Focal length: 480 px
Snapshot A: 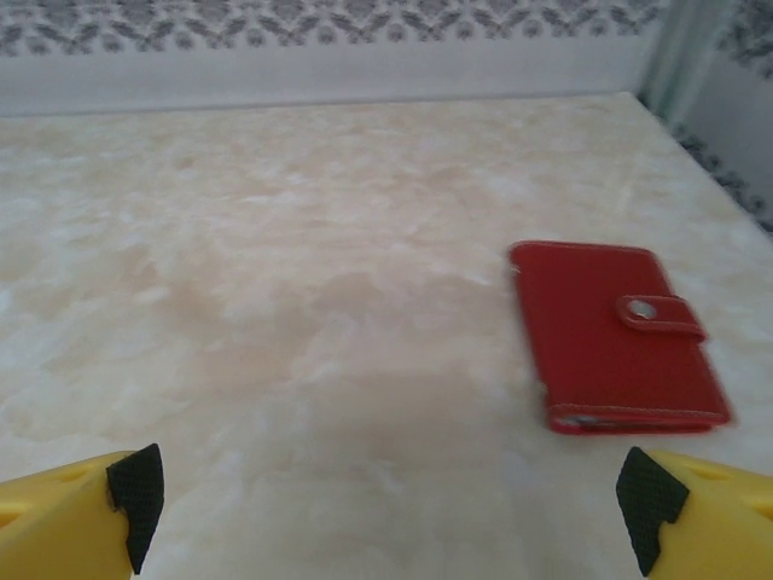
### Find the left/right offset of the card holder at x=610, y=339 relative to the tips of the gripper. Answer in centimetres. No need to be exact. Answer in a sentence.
With respect to the gripper tips, the lateral displacement of the card holder at x=610, y=339 is 10 cm right.

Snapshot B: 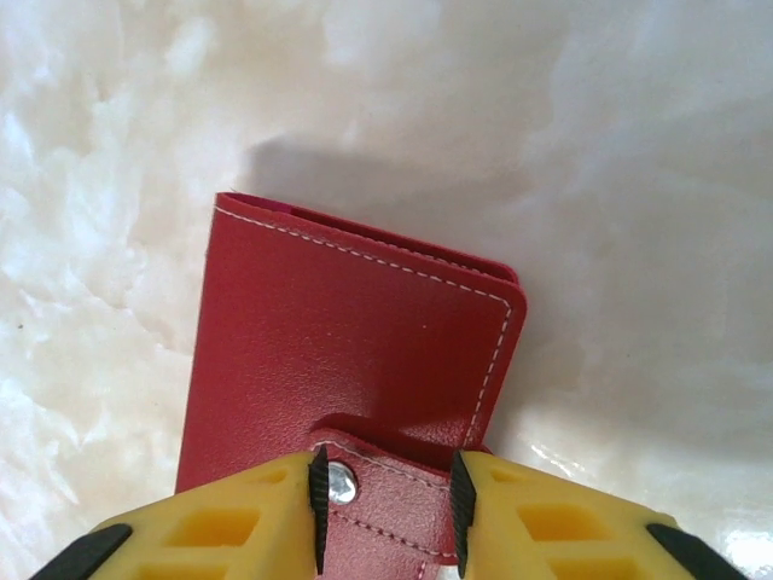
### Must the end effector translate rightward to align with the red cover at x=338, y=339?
no

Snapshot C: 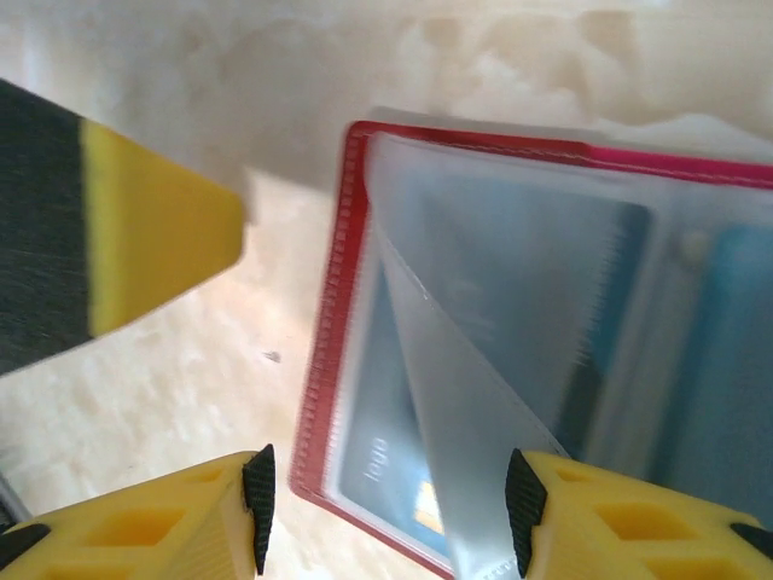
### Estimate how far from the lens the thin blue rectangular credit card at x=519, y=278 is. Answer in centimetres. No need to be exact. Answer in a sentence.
The thin blue rectangular credit card at x=519, y=278 sits 10 cm from the camera.

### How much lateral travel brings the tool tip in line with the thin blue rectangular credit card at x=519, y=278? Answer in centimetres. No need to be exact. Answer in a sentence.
Taken left-right from the claw, the thin blue rectangular credit card at x=519, y=278 is located 3 cm right.

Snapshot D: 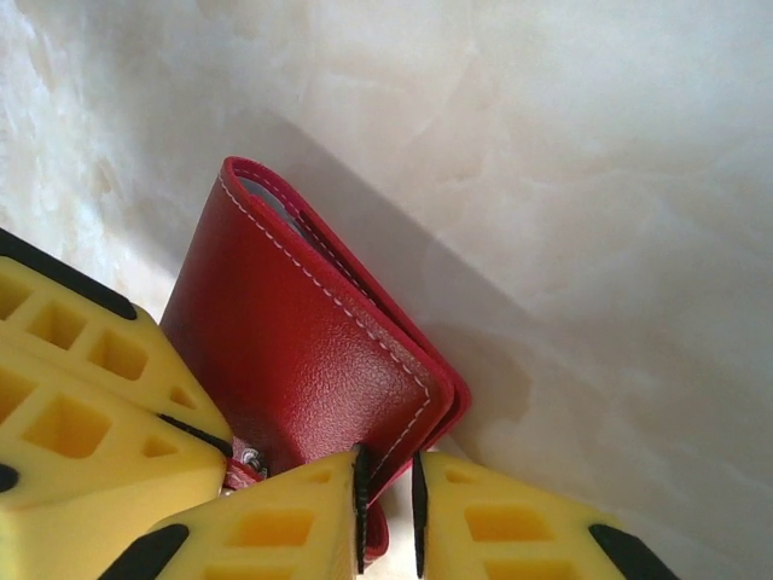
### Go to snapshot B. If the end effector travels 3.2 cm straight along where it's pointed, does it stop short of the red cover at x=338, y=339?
no

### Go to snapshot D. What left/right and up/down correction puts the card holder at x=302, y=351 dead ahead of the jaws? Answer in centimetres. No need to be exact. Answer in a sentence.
In its own frame, the gripper should go toward the card holder at x=302, y=351 by 2 cm left and 2 cm up.

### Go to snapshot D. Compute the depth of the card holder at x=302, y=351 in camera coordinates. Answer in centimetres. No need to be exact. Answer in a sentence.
The image puts the card holder at x=302, y=351 at a depth of 10 cm.

